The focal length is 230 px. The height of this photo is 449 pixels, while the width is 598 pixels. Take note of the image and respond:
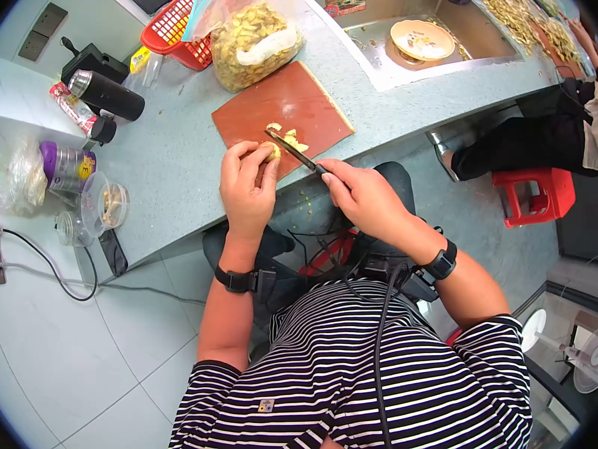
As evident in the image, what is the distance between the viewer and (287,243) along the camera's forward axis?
108.1 cm

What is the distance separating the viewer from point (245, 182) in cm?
30.9

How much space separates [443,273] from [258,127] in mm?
376

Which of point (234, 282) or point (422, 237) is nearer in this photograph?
point (422, 237)

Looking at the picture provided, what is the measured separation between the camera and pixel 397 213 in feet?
0.94

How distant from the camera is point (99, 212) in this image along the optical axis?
1.359 feet

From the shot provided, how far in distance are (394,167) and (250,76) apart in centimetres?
45.0

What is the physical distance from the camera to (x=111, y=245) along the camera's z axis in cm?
58.7

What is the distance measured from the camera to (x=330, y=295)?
1.356 ft

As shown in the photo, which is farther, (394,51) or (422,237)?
(394,51)

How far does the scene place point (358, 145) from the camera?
1.197ft

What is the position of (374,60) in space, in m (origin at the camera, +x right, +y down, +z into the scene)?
(0.246, -0.519, 0.567)

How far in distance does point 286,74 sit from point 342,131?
155 mm

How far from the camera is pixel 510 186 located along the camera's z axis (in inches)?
40.56

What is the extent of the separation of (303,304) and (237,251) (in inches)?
6.99

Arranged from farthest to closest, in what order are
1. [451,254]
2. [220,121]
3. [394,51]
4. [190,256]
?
[190,256], [394,51], [220,121], [451,254]

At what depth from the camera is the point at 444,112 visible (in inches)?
13.33

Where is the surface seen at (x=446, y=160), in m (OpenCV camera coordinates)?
(0.795, -0.336, 1.014)

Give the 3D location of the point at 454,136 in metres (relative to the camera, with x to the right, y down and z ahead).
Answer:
(0.885, -0.491, 1.014)

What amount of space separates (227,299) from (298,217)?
823 millimetres

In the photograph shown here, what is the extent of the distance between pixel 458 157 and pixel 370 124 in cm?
94.5

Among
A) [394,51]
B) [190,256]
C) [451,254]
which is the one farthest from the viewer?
[190,256]

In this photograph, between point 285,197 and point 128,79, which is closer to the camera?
point 128,79
